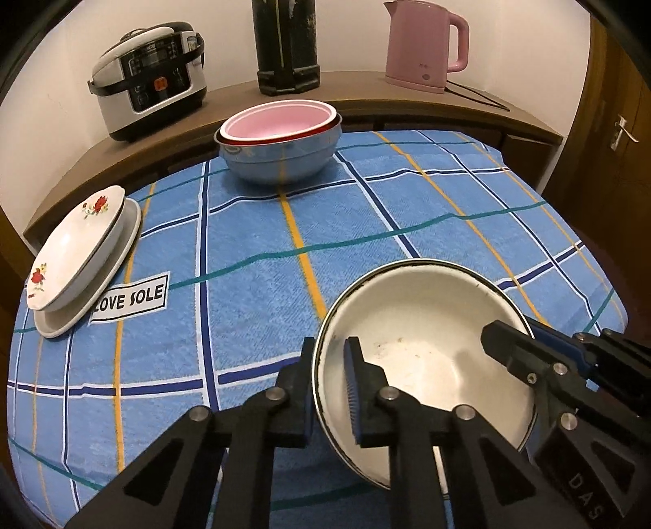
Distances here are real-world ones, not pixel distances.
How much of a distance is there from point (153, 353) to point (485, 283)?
20.7 centimetres

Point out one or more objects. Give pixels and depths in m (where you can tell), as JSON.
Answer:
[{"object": "tabletop", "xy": [407, 212], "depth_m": 0.210}, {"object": "white enamel bowl", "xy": [423, 349], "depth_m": 0.133}, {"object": "plain white plate", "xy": [109, 277]}, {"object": "white-and-black rice cooker", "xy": [150, 77]}, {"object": "pink electric kettle", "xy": [423, 44]}, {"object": "larger pale blue bowl", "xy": [281, 161], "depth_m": 0.189}]

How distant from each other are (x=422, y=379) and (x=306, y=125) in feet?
0.900

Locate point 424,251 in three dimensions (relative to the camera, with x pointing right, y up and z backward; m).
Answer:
(0.076, 0.022, -0.184)

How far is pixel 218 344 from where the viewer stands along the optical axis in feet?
0.464

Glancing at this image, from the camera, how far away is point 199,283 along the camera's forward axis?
16.8 cm

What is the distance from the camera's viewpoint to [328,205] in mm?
215

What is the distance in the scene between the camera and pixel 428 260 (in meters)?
0.116

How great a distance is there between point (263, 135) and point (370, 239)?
183 mm

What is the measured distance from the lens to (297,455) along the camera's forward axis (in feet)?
0.339

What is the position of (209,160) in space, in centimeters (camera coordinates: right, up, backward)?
(-15.8, 15.8, -27.9)

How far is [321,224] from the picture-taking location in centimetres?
20.0

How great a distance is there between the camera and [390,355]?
134 millimetres

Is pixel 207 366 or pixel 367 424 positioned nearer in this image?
pixel 367 424

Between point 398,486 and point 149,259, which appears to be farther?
point 149,259

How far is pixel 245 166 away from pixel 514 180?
35.0 centimetres

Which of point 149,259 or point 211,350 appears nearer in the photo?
point 211,350

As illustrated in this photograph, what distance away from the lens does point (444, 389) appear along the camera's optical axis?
0.400 ft
